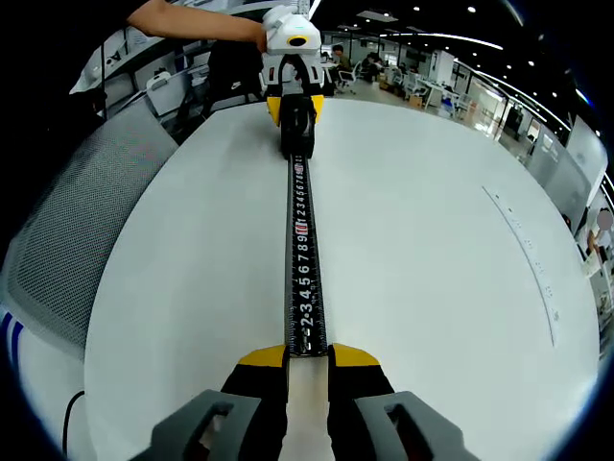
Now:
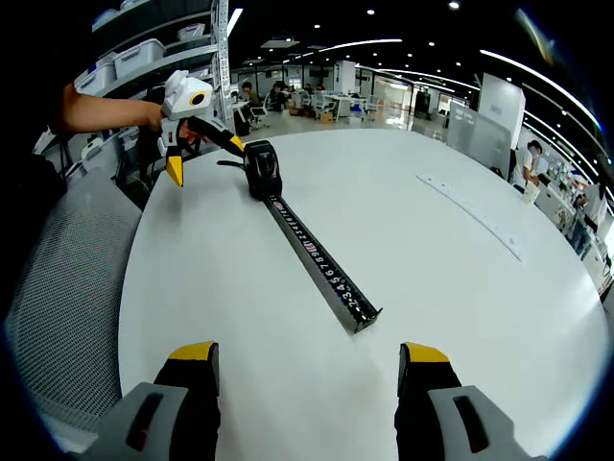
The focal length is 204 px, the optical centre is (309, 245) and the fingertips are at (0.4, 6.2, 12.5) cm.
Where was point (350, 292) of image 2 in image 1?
[312, 306]
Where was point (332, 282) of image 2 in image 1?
[298, 283]
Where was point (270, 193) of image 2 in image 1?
[296, 152]
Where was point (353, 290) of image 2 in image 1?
[317, 305]
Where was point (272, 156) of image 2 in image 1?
[307, 112]
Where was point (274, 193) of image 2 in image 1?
[302, 154]
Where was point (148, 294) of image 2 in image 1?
[144, 229]
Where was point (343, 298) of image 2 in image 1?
[300, 308]
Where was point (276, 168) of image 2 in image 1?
[310, 127]
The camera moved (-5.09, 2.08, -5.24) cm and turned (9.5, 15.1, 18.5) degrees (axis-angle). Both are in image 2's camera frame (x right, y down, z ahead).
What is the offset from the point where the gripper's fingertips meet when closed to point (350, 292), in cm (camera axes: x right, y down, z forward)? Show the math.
Match in image 1: (312, 306)
Lens distortion: small
Corrected for the turn = (312, 306) rotated by (-9.5, -15.1, -18.5) degrees = (283, 351)
Shift in x = 283 − 350 = -67 px
Pixels from centre = 283 − 309 = -26 px
Depth = (focal length × move right − pixels from centre × move ahead) / shift = (204 × (-5.09) − (-26) × (-5.24)) / (-67) = (-1038.36 − 136.24) / (-67) = -1174.6 / (-67) = 17.5 cm
Right of the camera ≈ 3.7 cm
Down from the camera ≈ 4.1 cm
From the fingertips = (right, down, depth) − fingertips = (3.7, 4.1, 17.5) − (0.4, 6.2, 12.5) = (3.3, -2.1, 5.0) cm
Between the fingers? no
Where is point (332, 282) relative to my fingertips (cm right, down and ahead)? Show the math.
Match in image 1: (298, 283)
Lens distortion: small
Corrected for the turn = (298, 283) rotated by (-9.5, -15.1, -18.5) degrees = (261, 332)
Shift in x = 261 − 332 = -71 px
Pixels from centre = 261 − 309 = -48 px
Depth = (focal length × move right − pixels from centre × move ahead) / shift = (204 × (-5.09) − (-48) × (-5.24)) / (-71) = (-1038.36 − 251.52) / (-71) = -1289.88 / (-71) = 18.2 cm
Right of the camera = (x − centre x) × depth / focal length = (332 − 309) × 18.2 / 204 = 2.1 cm
Down from the camera = (y − centre y) × depth / focal length = (282 − 245) × 18.2 / 204 = 3.3 cm
From the fingertips = (right, down, depth) − fingertips = (2.1, 3.3, 18.2) − (0.4, 6.2, 12.5) = (1.7, -2.9, 5.7) cm
Between the fingers? no
